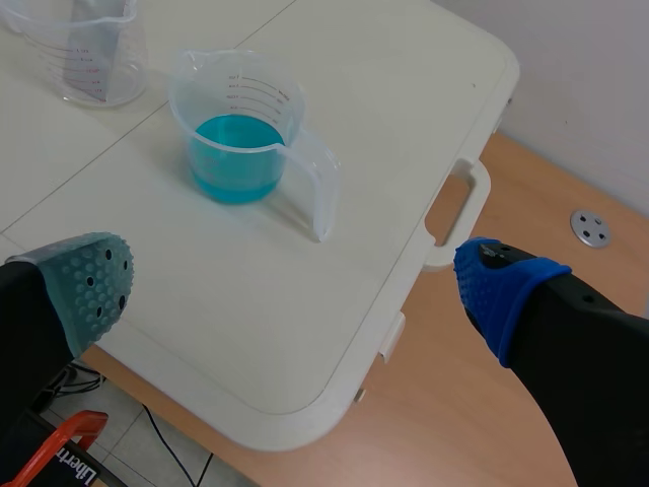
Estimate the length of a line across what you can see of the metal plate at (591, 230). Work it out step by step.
Real size ≈ 8.1 cm
Edges: (574, 212), (606, 244)
Size in the image = sqrt((606 - 574)^2 + (244 - 212)^2) = 45 px
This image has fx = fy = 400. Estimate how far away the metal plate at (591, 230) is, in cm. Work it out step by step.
Distance from the camera = focal length * real size / size in the image = 400 * 8.1 / 45 = 72.0 cm
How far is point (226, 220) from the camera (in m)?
0.322
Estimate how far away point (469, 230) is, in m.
0.386
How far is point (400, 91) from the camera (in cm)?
43.3
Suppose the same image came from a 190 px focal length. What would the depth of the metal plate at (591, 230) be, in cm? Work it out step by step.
Distance from the camera = focal length * real size / size in the image = 190 * 8.1 / 45 = 34.2 cm
